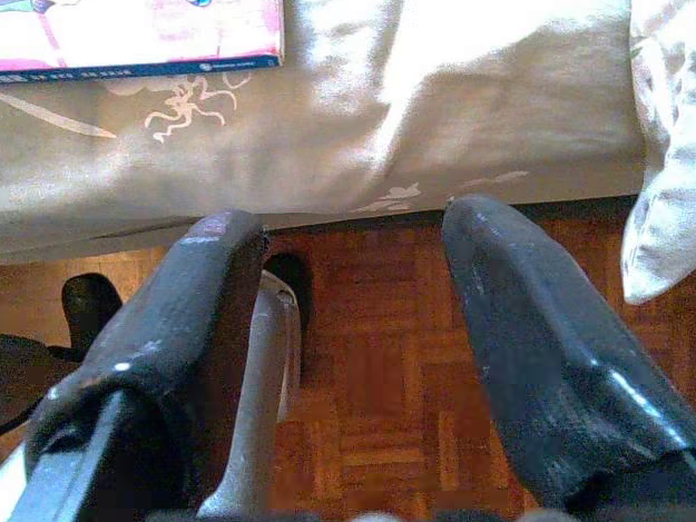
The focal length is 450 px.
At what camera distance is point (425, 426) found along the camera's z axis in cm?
74.0

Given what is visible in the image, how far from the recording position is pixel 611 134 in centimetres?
23.4

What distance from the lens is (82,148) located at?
9.31 inches

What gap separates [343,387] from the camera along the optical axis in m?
0.732

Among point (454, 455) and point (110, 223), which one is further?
point (454, 455)

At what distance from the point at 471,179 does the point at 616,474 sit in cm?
22.7

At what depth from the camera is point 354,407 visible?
73.6 centimetres

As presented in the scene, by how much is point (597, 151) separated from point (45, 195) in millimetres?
307

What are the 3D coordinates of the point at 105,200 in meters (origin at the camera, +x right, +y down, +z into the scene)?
(-0.138, -0.034, 0.252)

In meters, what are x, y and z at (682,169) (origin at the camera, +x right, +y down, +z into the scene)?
(0.137, -0.038, 0.183)

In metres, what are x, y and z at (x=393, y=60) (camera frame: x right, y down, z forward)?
(0.022, -0.098, 0.216)

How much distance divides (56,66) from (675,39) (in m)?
0.267

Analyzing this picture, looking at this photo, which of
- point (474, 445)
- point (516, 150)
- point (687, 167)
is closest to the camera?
point (687, 167)

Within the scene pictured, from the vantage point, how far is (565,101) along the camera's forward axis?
8.82 inches

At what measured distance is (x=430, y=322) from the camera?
0.722 m

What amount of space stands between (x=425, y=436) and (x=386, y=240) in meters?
0.331

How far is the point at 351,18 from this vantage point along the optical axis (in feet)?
0.693

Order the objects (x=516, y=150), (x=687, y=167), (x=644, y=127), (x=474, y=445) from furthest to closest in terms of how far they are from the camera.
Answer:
(x=474, y=445), (x=516, y=150), (x=644, y=127), (x=687, y=167)

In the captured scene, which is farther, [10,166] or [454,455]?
[454,455]

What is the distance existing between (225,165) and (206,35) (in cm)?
6.6

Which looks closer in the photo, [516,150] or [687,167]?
[687,167]

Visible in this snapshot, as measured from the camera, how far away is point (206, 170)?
24.4 cm

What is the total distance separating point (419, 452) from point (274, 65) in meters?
0.691
